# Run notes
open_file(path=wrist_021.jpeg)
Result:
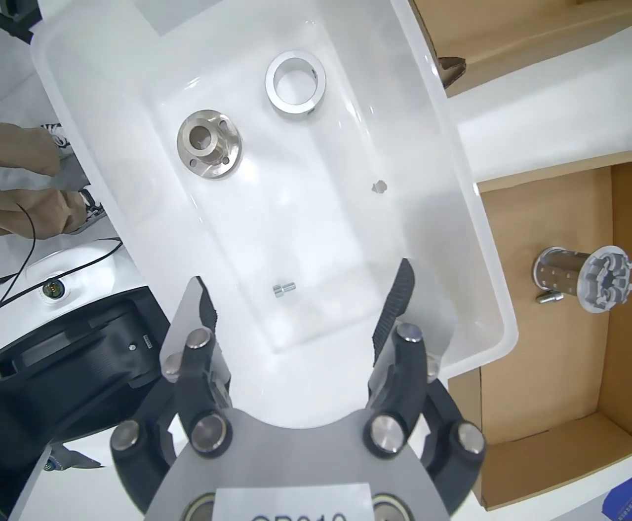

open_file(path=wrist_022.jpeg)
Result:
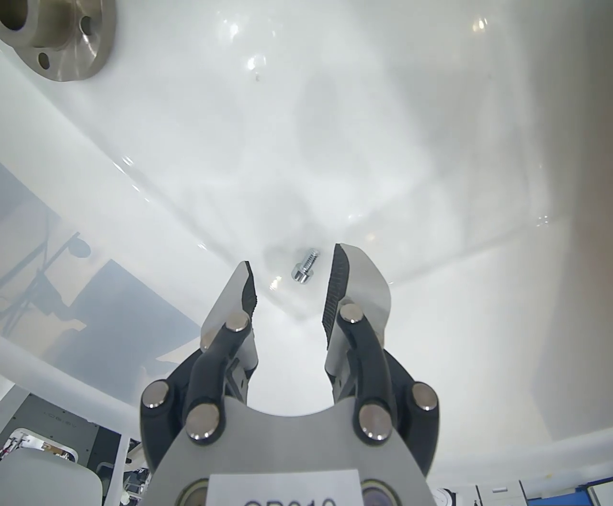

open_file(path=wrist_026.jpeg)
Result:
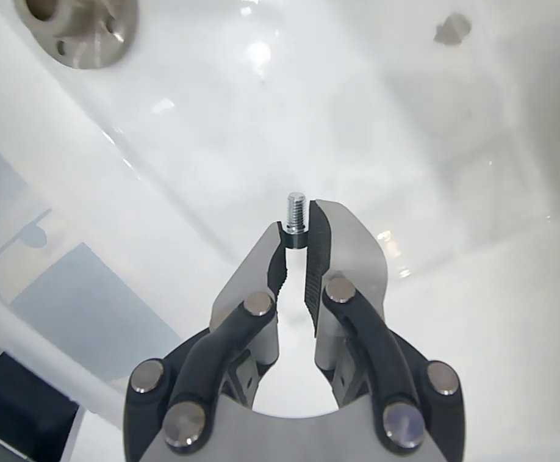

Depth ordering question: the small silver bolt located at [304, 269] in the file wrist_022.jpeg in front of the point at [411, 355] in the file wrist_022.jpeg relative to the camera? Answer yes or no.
yes
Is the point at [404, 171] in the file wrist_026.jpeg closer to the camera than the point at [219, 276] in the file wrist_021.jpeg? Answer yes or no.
yes
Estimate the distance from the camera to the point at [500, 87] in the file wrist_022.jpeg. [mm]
~85 mm
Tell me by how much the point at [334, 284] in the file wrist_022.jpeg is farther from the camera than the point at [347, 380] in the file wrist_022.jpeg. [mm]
~33 mm
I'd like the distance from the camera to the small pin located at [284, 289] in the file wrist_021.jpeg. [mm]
~246 mm
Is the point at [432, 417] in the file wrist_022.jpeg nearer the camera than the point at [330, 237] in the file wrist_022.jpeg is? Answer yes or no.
yes
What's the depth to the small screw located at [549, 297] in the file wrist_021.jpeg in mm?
~221 mm
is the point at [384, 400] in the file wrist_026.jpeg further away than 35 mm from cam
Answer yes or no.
yes
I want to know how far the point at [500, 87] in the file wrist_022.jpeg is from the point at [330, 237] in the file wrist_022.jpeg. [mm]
~107 mm
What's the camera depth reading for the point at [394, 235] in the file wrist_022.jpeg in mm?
~135 mm
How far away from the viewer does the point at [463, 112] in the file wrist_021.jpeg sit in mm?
~207 mm
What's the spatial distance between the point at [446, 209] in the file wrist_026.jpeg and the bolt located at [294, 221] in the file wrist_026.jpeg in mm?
~90 mm
